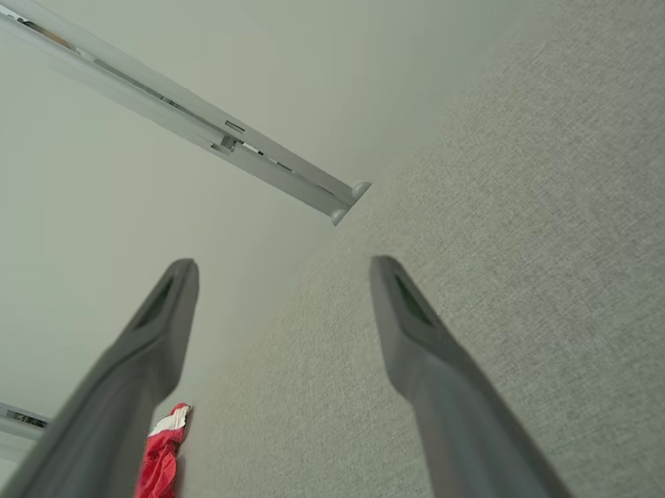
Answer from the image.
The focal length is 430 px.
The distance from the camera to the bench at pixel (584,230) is 0.219 m.
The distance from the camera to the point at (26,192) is 0.762 m.
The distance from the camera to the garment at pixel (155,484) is 0.515 m.
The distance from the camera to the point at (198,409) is 0.603 m.
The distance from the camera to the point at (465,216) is 0.294 m.
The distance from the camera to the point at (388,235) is 0.363 m.
